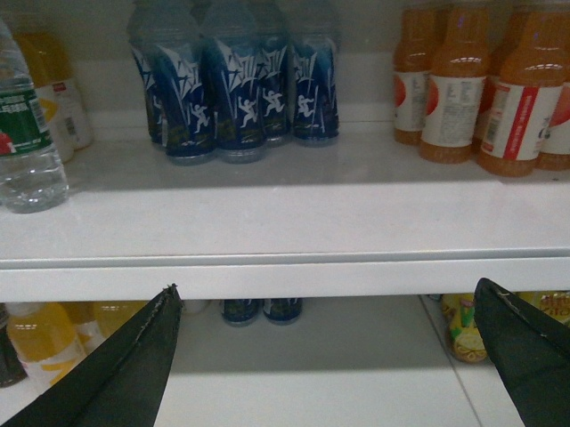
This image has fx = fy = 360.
Question: Determine whether the spot at <332, 237> is positioned farther from the camera than the spot at <14, 390>.
Answer: Nope

Question: Which is closer to the camera if you compare the spot at <163, 298> and the spot at <32, 30>?
Answer: spot at <163, 298>

Question: how far away is the spot at <493, 100> from the camera in this shot
Answer in cm. Just the number.
Answer: 40.7

